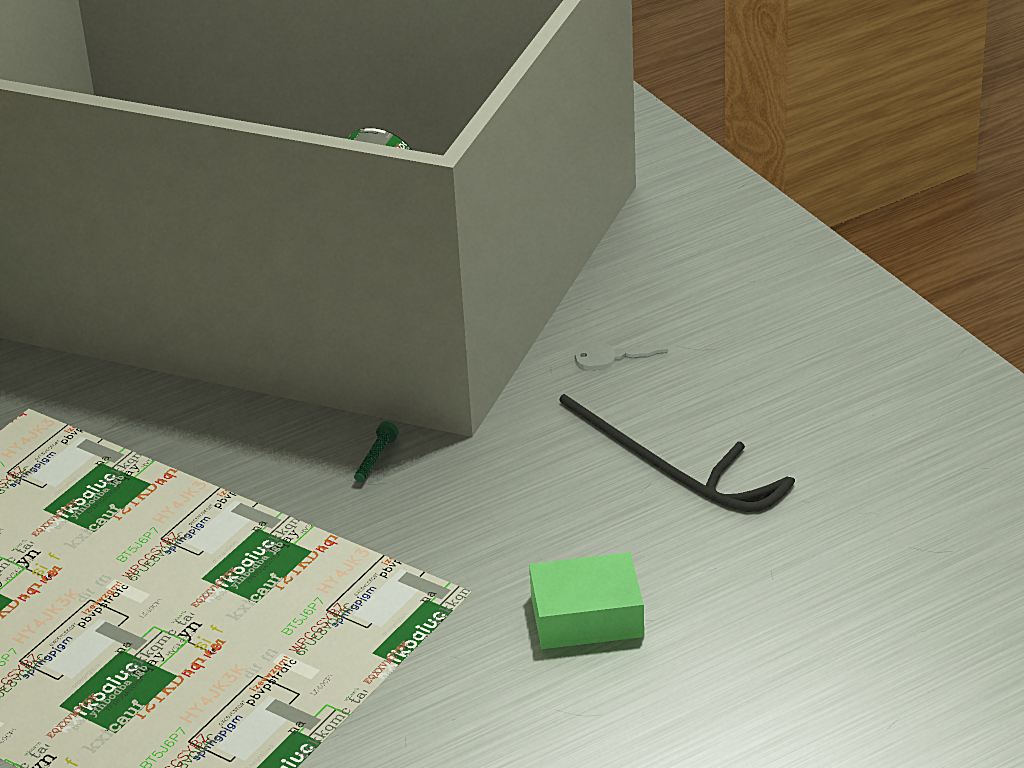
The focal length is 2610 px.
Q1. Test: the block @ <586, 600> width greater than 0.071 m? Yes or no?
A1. No

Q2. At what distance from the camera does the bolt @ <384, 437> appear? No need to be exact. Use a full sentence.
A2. The picture puts the bolt @ <384, 437> at a depth of 1.4 m.

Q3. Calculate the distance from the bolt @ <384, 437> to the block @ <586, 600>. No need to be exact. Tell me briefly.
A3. Straight-line distance, the bolt @ <384, 437> to the block @ <586, 600>: 0.2 m.

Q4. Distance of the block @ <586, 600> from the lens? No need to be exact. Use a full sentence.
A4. The block @ <586, 600> has a depth from the camera of 1.3 m.

